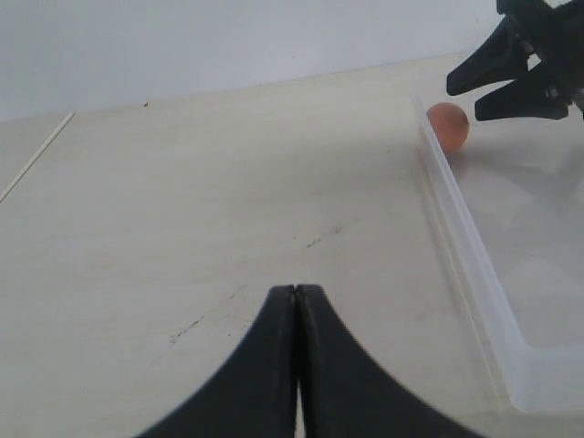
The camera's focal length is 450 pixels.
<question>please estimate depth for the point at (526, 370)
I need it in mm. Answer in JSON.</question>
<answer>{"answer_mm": 230}</answer>
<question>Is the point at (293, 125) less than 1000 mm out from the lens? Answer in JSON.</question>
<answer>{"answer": true}</answer>
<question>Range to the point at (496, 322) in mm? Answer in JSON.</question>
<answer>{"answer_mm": 262}</answer>
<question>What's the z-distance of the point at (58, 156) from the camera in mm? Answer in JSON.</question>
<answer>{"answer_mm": 578}</answer>
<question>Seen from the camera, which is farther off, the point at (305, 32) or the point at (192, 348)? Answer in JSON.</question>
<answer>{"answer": "point at (305, 32)"}</answer>
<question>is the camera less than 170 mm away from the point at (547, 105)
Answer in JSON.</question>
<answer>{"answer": false}</answer>
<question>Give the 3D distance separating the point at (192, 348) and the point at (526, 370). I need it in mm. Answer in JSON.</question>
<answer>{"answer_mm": 200}</answer>
